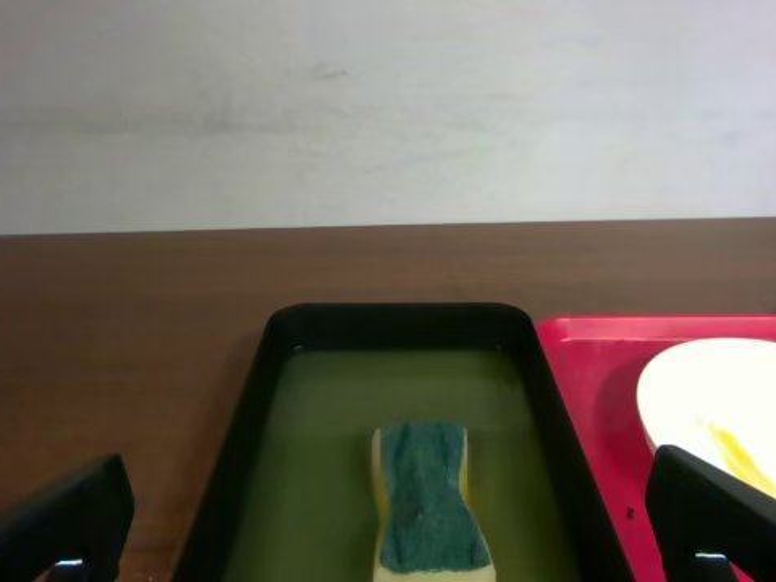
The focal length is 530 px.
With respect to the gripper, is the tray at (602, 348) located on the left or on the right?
My answer: right.
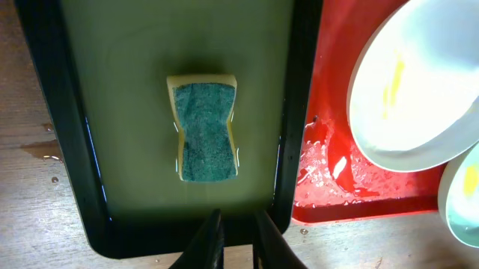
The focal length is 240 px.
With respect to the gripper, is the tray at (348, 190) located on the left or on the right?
My answer: right.
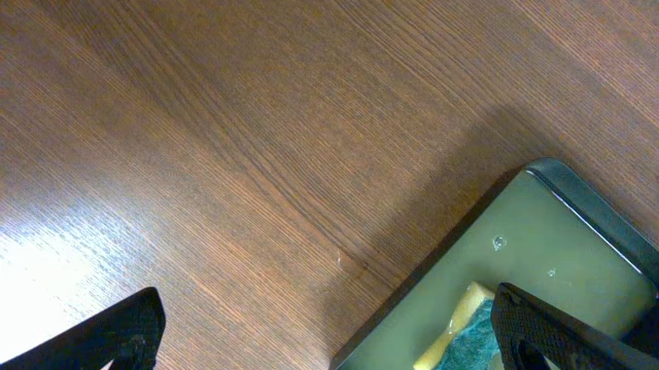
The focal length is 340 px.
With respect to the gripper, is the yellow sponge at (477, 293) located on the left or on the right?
My answer: right.
